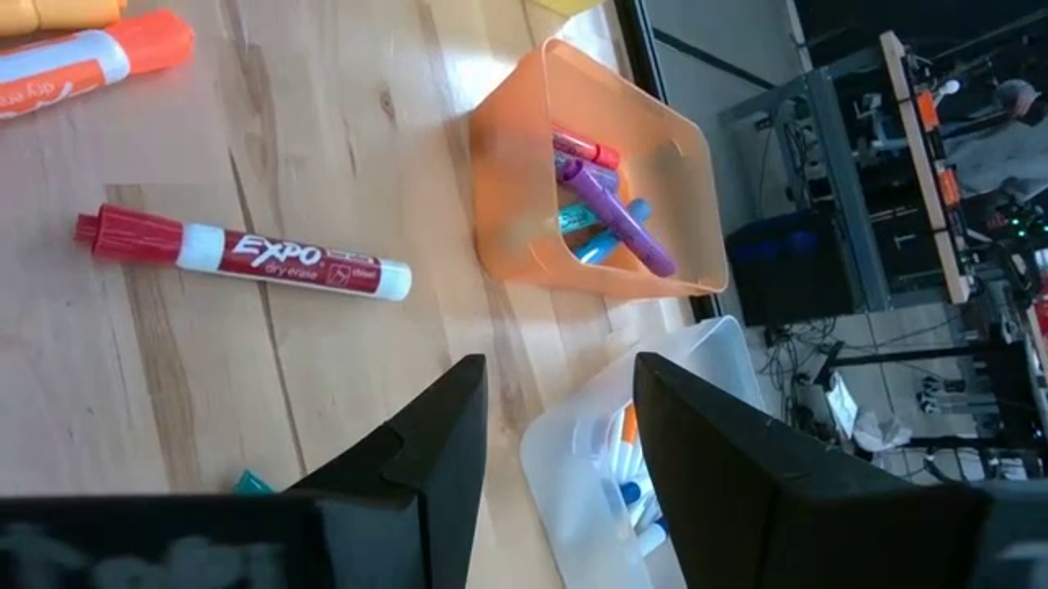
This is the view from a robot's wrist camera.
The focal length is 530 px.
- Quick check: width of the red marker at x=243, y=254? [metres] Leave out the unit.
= 0.016
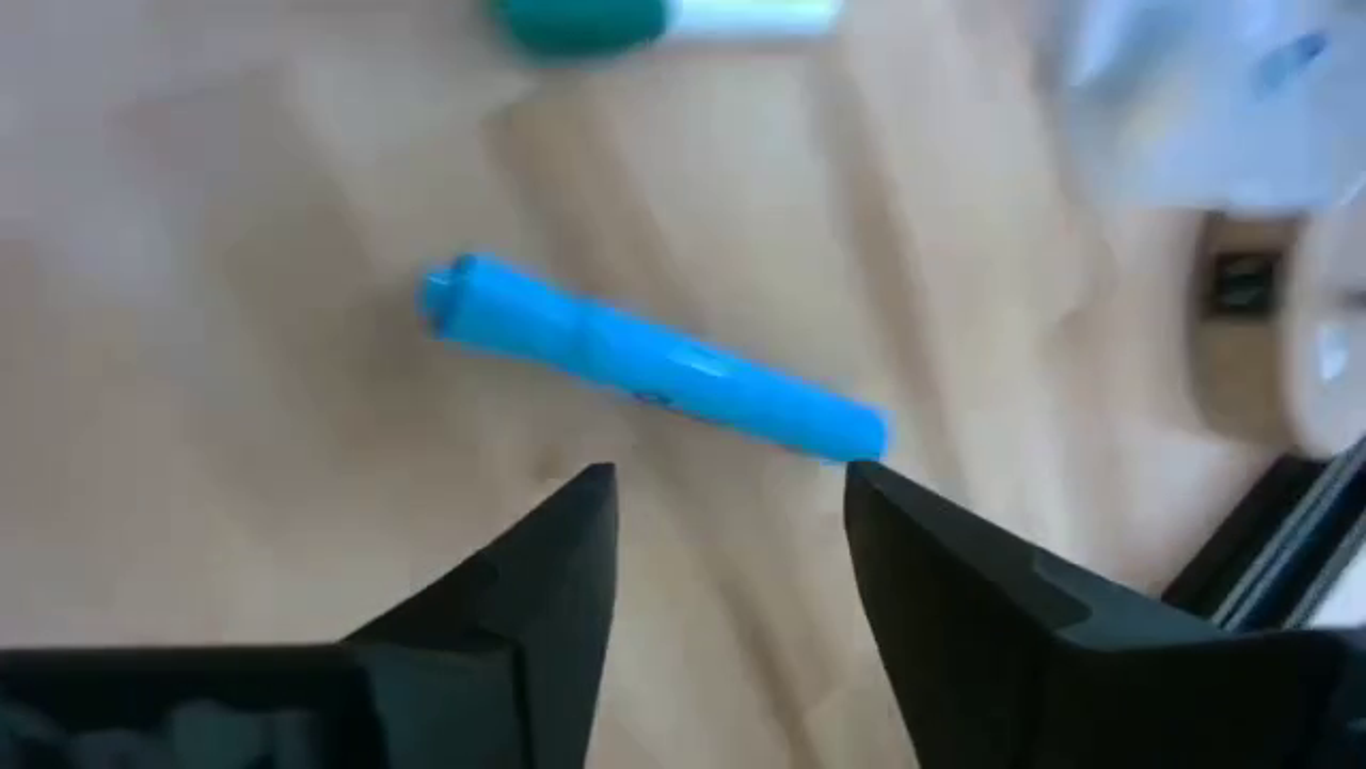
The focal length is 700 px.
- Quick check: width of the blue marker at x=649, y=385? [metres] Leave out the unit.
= 0.017
